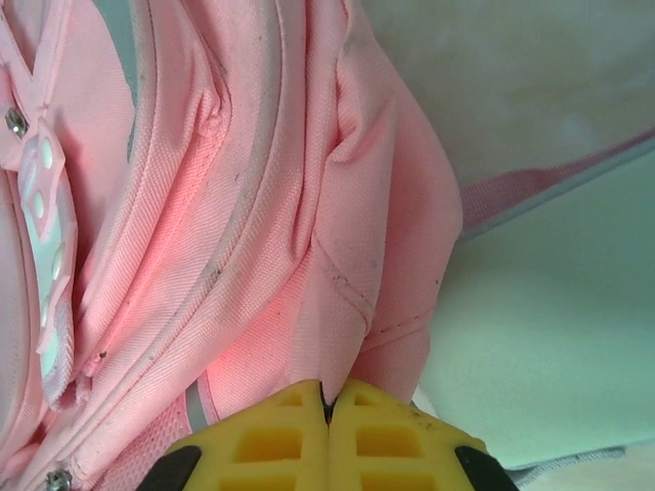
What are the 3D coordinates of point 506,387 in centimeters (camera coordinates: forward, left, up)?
(12.0, -5.4, -4.1)

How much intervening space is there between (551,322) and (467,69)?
115 millimetres

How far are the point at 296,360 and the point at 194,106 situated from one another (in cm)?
7.2

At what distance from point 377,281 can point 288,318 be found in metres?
0.03

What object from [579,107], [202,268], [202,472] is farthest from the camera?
[579,107]

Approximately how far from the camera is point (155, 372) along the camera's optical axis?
0.11 meters

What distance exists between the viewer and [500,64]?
0.17m

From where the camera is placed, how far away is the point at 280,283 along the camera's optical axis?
10.5 centimetres

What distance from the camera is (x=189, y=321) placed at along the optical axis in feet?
0.35

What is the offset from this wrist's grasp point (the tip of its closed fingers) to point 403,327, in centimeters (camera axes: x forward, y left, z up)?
(1.0, -1.9, 1.5)

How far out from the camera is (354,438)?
6.6 cm

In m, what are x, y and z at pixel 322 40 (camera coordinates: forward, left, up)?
(0.098, 0.001, 0.052)

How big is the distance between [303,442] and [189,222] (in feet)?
0.23

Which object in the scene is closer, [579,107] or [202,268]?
[202,268]

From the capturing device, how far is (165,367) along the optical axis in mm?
113

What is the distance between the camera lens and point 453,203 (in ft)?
0.34

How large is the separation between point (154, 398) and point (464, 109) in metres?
0.16

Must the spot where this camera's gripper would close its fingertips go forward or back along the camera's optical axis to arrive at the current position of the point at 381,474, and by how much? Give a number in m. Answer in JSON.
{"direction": "back", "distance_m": 0.036}

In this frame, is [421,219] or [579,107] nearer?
[421,219]

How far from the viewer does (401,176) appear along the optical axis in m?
0.10

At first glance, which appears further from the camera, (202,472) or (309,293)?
(309,293)

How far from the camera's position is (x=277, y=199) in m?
0.10

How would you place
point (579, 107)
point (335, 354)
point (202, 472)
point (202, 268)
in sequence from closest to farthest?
point (202, 472)
point (335, 354)
point (202, 268)
point (579, 107)

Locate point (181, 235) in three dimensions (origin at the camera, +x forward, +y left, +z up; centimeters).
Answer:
(11.5, 4.2, 0.4)

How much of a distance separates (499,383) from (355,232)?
70 millimetres

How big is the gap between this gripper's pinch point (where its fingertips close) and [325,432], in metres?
0.03

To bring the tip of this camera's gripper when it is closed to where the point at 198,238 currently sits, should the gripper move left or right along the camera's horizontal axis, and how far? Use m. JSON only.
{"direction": "left", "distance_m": 0.036}
